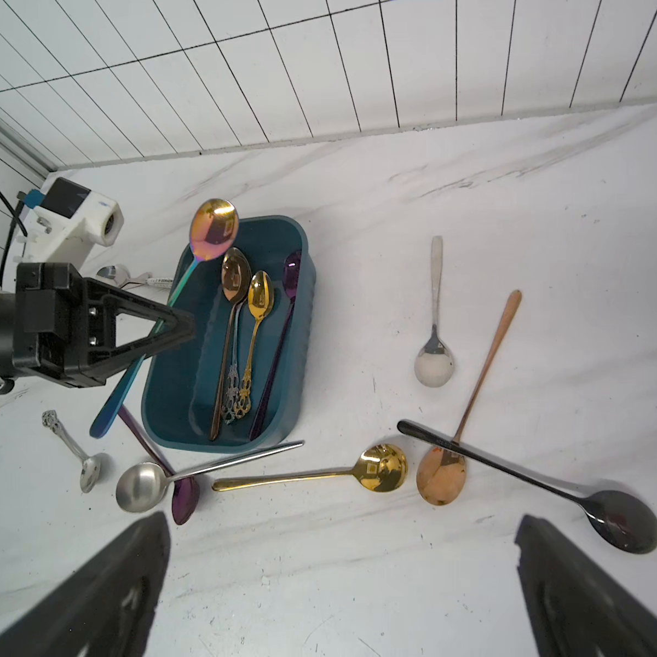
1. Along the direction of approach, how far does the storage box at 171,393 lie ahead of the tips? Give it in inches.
10.6 in
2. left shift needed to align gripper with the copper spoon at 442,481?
No
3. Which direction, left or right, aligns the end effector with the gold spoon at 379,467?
Right
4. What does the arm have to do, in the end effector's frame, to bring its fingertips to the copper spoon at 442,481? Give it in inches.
Right: 3.3 in / down: 6.3 in / forward: 6.4 in
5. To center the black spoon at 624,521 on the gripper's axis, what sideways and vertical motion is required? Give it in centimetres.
Right: 21.5 cm / down: 15.9 cm
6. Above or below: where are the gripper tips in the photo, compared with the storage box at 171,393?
Below
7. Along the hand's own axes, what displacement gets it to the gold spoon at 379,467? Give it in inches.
Right: 1.3 in / down: 6.4 in / forward: 7.2 in
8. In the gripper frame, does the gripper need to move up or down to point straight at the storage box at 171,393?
Down
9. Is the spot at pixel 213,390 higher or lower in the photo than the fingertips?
Higher
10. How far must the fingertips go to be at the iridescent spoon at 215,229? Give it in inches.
11.7 in
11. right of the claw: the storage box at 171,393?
No
